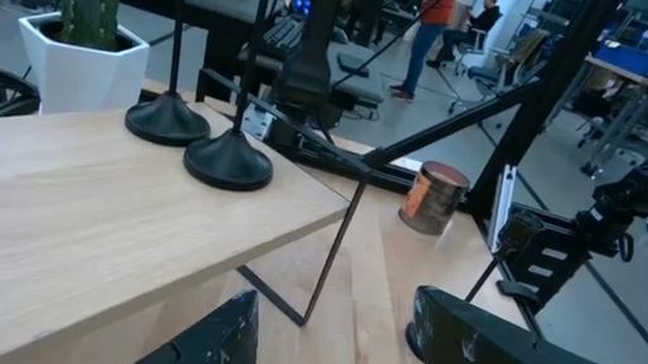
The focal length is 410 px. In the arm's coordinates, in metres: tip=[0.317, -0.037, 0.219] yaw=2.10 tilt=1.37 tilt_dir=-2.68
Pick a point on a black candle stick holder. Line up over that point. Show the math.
Black candle stick holder: pixel (162, 121)
Spot straight below the gripper: below the image
Gap right in the image ~ -0.104 m
Gap up in the image ~ 0.232 m
Image right, in the arm's axes = (cos(yaw), sin(yaw)) = (cos(2.10), sin(2.10)) = (-0.505, 0.863)
Image up, in the arm's axes = (-sin(yaw), cos(yaw)) = (-0.863, -0.505)
Move = gap right * image right + gap up * image up = -0.104 * (-0.505, 0.863) + 0.232 * (-0.863, -0.505) = (-0.148, -0.207) m
Goal = tip + move = (0.317, -0.037) + (-0.148, -0.207) = (0.169, -0.244) m
Distance to move = sqrt((-0.148)**2 + (-0.207)**2) = 0.254 m
Already lined up (within 0.02 m)? 0.254 >= 0.02, so no
